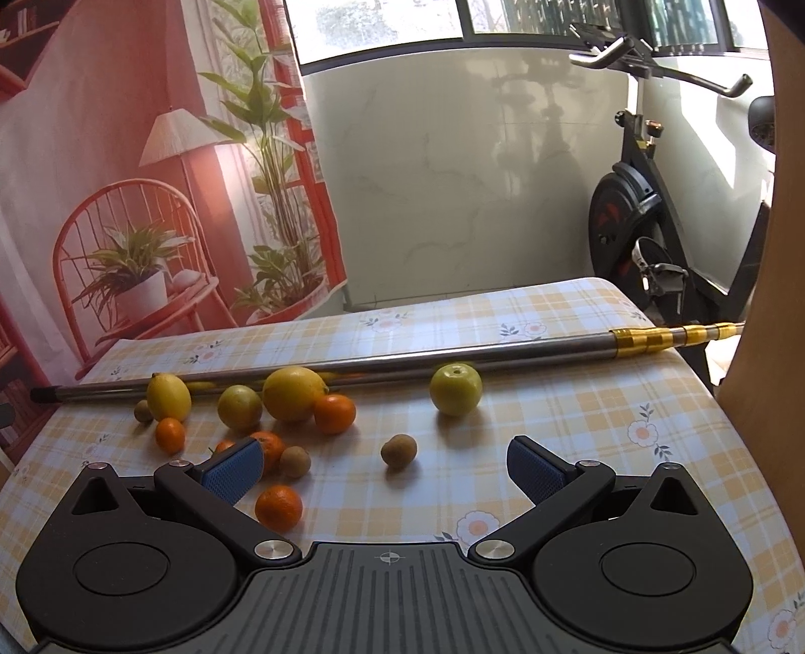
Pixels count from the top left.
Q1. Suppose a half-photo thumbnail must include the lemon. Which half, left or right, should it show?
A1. Left.

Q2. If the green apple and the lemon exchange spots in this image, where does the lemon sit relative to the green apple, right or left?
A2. Right.

